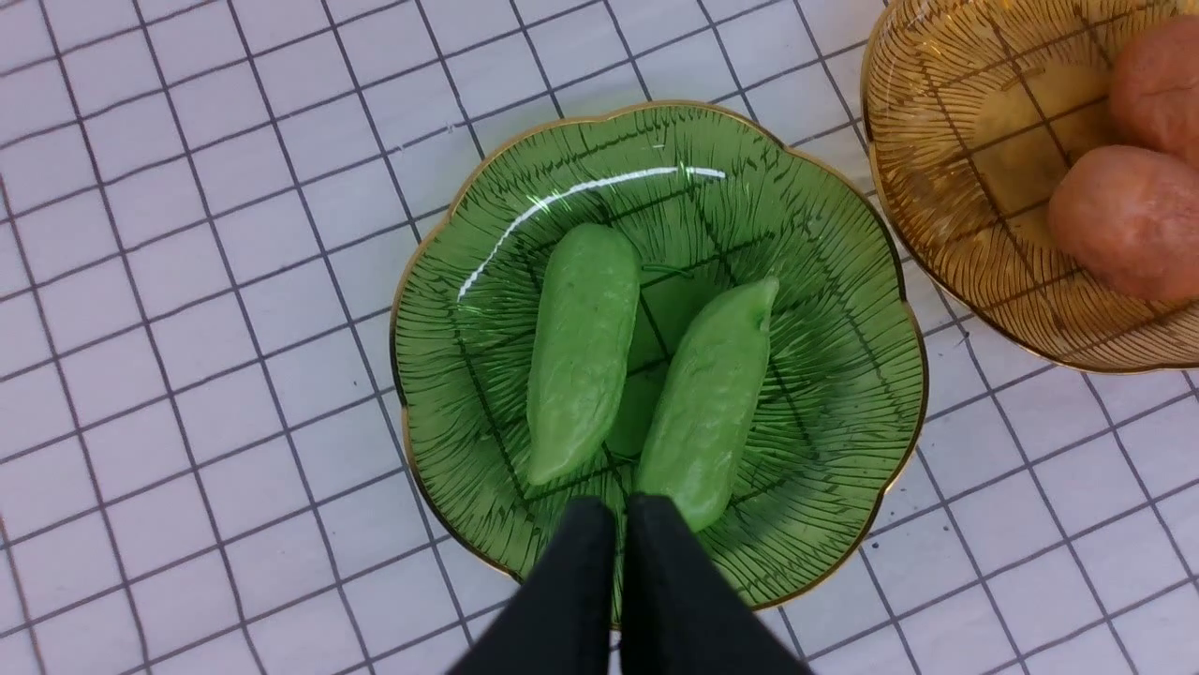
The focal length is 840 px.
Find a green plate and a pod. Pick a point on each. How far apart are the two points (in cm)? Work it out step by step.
Green plate: at (734, 212), depth ≈ 43.2 cm
Pod: at (722, 359), depth ≈ 38.0 cm
Offset in the image plane ≈ 7.6 cm
Depth offset = 43.2 - 38.0 = 5.2 cm
Distance = √(offset in the image plane² + depth offset²) = √(7.6² + 5.2²) = 9.2 cm
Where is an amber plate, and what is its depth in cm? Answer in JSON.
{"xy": [988, 68], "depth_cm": 46.6}
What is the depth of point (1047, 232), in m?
0.443
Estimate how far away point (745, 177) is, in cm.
42.7
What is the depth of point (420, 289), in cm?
40.2
